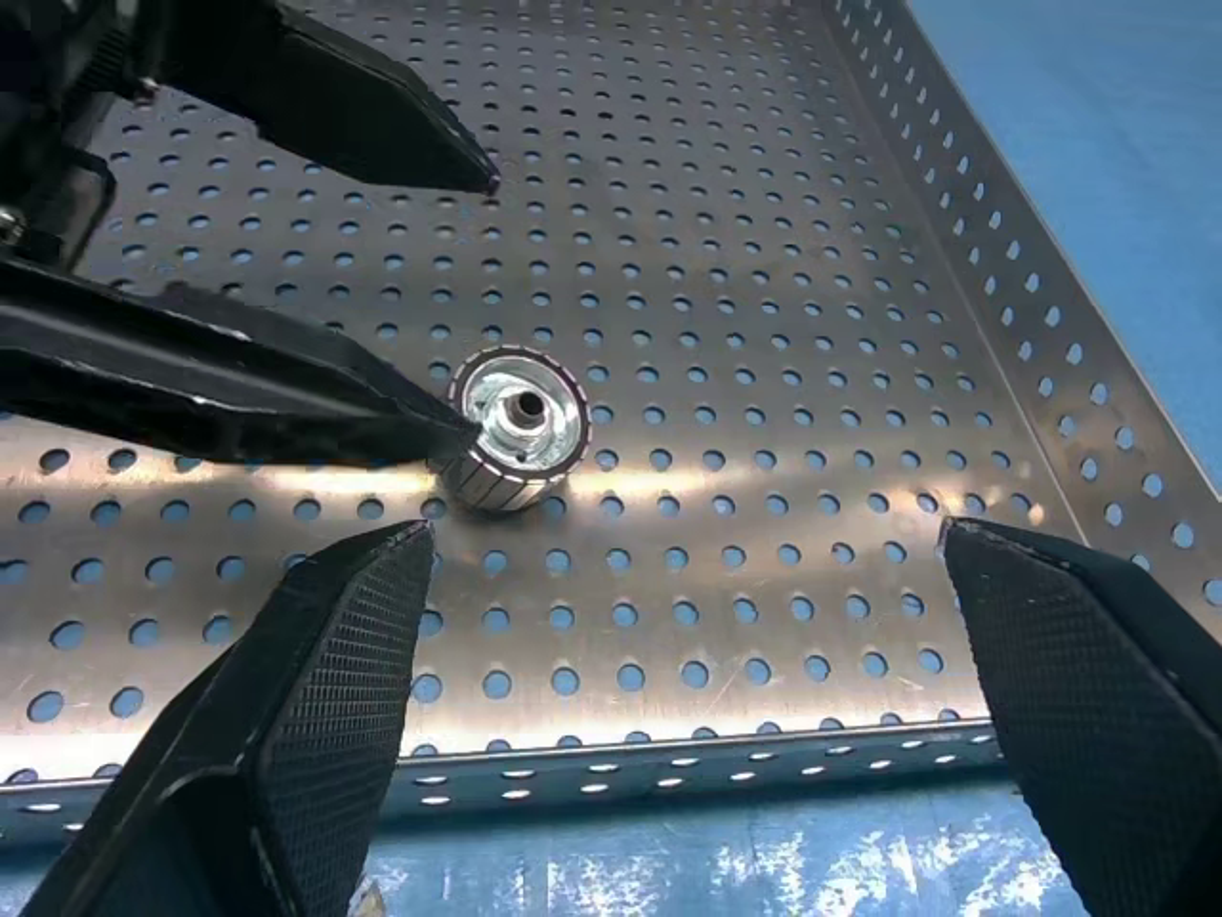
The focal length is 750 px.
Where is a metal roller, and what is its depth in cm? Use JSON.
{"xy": [527, 405], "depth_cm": 19.4}
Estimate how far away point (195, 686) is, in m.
0.066
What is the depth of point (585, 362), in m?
0.237
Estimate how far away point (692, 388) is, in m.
0.239
